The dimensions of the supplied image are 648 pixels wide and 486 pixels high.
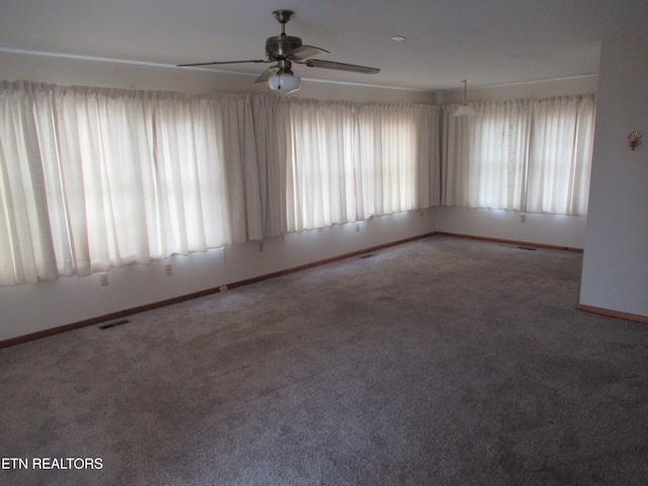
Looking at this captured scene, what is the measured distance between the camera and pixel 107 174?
414 centimetres

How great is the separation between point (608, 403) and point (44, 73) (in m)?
5.06

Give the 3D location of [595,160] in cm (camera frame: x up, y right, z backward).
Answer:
(77, 252, -396)

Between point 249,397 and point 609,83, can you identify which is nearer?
point 249,397

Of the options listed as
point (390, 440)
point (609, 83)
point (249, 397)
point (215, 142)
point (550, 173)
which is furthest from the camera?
point (550, 173)

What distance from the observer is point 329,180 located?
6.04 m

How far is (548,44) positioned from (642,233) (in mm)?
1917

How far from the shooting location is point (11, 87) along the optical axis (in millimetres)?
3562

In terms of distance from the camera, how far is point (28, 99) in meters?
3.65

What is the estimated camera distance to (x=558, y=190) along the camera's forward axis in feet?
21.0

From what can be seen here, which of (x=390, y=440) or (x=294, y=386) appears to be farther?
(x=294, y=386)

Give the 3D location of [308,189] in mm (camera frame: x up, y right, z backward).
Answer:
(720, -213, -5793)

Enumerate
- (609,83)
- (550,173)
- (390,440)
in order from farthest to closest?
(550,173) → (609,83) → (390,440)

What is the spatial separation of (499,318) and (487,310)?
8.7 inches

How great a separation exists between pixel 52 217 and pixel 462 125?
20.4ft

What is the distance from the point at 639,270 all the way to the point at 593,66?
2800mm

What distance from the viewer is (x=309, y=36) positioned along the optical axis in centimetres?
350

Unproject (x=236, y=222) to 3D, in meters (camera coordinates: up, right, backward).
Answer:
(0.25, -1.04, -5.10)

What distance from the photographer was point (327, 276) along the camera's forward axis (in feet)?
18.6

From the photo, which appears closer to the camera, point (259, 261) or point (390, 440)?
point (390, 440)

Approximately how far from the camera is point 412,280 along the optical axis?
5355 mm

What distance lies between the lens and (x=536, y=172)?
260 inches

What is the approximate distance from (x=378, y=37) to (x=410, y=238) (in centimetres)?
460
